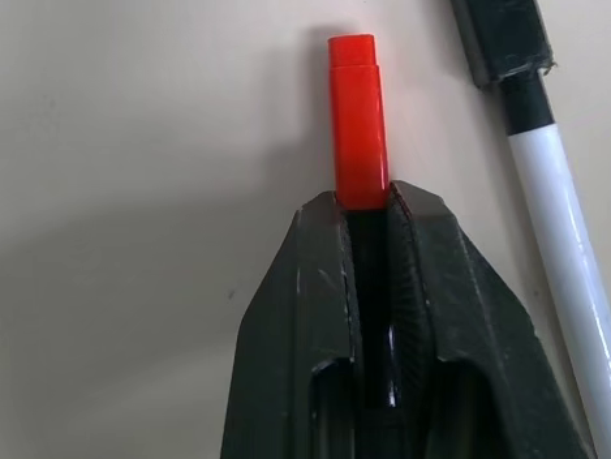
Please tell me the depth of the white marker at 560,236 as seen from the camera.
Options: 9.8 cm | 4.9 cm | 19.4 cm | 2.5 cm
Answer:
9.8 cm
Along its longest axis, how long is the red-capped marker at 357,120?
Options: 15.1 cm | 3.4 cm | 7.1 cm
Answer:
3.4 cm
